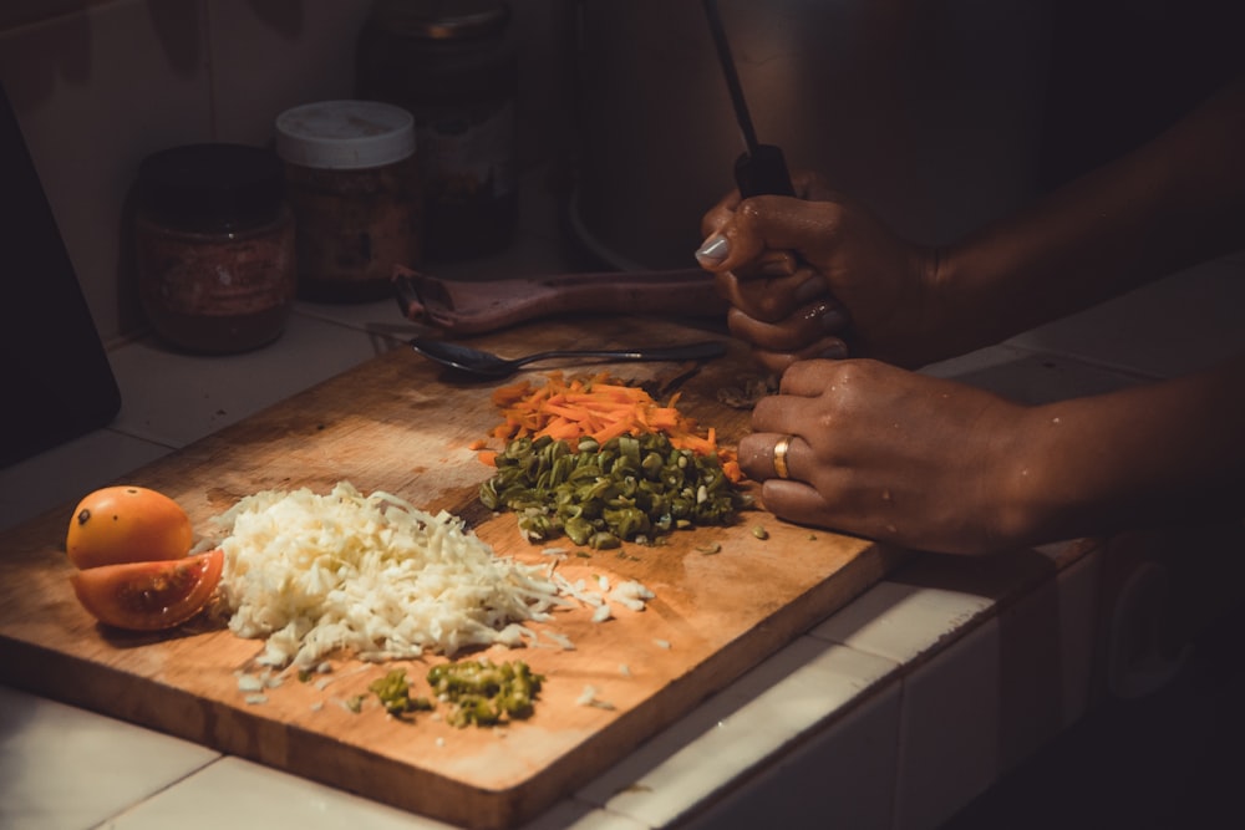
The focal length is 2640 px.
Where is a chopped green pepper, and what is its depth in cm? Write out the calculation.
Pixel: (609, 490)
Edge pixels: (482, 485), (751, 500)
Size in pixels = √((751 - 482)² + (500 - 485)²) = 269 px
Real size ≈ 14.1 cm
Distance = focal length × real size / size in pixels = 2640 × 14.1 / 269 = 138.4 cm
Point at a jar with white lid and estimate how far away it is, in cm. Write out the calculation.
Pixel: (351, 195)
Edge pixels: (344, 101), (359, 300)
Size in pixels = √((359 - 344)² + (300 - 101)²) = 200 px
Real size ≈ 12.2 cm
Distance = focal length × real size / size in pixels = 2640 × 12.2 / 200 = 161.0 cm
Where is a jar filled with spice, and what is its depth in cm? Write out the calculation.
Pixel: (214, 248)
Edge pixels: (204, 143), (224, 352)
Size in pixels = √((224 - 204)² + (352 - 143)²) = 210 px
Real size ≈ 12.2 cm
Distance = focal length × real size / size in pixels = 2640 × 12.2 / 210 = 153.4 cm
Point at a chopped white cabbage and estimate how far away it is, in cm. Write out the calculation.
Pixel: (367, 579)
Edge pixels: (225, 561), (564, 601)
Size in pixels = √((564 - 225)² + (601 - 561)²) = 341 px
Real size ≈ 16.5 cm
Distance = focal length × real size / size in pixels = 2640 × 16.5 / 341 = 127.7 cm
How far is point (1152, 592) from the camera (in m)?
1.49
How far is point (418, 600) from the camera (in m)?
1.27
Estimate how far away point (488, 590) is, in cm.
126.8
